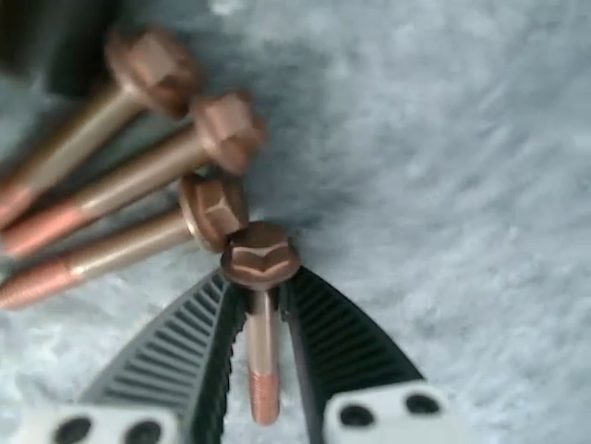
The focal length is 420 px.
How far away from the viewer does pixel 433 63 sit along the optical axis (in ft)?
0.332

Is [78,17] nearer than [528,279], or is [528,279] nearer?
[78,17]

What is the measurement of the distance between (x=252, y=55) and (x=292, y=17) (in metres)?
0.013

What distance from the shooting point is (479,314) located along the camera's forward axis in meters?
0.134

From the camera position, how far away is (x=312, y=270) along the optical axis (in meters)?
0.130

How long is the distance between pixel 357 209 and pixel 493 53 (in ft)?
0.167

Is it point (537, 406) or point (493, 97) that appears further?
point (537, 406)

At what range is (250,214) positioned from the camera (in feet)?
0.397

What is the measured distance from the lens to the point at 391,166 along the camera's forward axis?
0.113m

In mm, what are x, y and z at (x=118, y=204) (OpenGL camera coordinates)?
(-46, 5, -109)

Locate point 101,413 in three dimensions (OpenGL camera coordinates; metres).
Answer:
(-0.033, -0.033, -0.072)

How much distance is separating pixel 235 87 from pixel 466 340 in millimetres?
108

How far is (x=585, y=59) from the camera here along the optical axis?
0.101 meters

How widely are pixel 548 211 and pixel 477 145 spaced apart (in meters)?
0.030

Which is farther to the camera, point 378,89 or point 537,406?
point 537,406

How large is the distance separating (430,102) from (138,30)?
7.3cm

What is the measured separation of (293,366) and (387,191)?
0.073 m

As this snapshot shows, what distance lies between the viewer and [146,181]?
104 millimetres

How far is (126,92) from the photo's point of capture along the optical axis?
3.68 inches

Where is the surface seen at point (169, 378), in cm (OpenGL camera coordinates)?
(-2.5, -3.1, -8.4)

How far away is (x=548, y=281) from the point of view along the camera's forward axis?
0.129 m
